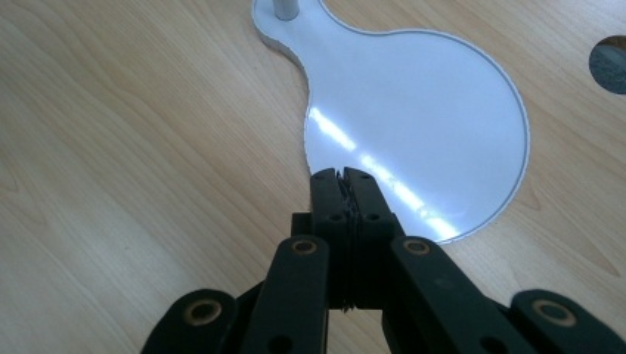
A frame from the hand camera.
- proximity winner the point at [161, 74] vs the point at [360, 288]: the point at [360, 288]
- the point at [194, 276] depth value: 254mm
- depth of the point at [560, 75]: 256mm
